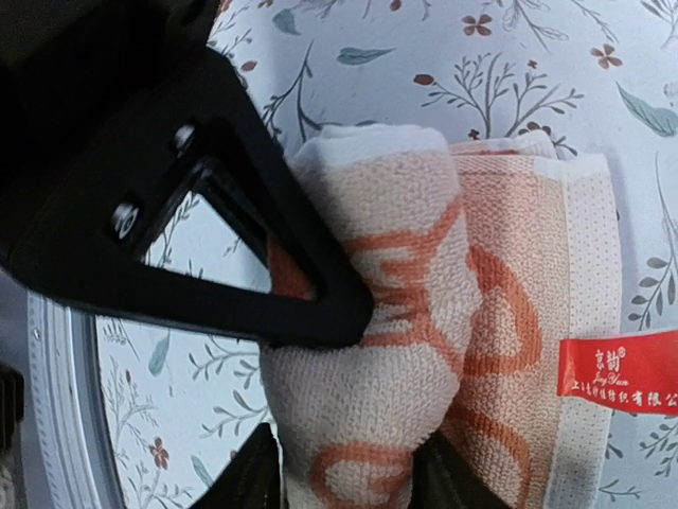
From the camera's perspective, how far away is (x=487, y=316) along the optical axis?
9.5 centimetres

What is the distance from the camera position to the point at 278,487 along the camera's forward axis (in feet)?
0.281

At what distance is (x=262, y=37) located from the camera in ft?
0.577

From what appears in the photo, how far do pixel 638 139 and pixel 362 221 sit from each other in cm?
10.3

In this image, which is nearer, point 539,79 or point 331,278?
point 331,278

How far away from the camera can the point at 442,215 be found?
80mm

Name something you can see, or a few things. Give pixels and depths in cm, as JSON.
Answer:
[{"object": "half-rolled peach towel", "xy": [413, 276], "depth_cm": 8.1}]

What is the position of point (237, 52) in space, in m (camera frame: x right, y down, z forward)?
(-0.060, -0.116, 0.183)

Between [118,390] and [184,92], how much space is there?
198 millimetres

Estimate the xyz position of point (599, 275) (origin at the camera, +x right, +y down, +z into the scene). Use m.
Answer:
(0.079, 0.007, 0.091)

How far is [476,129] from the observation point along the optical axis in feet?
0.386

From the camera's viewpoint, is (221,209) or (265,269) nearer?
(221,209)

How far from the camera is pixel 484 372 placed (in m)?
0.091

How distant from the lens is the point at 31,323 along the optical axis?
0.874 feet

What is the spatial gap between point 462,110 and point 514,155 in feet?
0.093

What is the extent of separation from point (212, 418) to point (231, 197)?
109mm

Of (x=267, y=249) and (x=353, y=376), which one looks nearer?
(x=353, y=376)

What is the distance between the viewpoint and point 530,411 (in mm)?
88
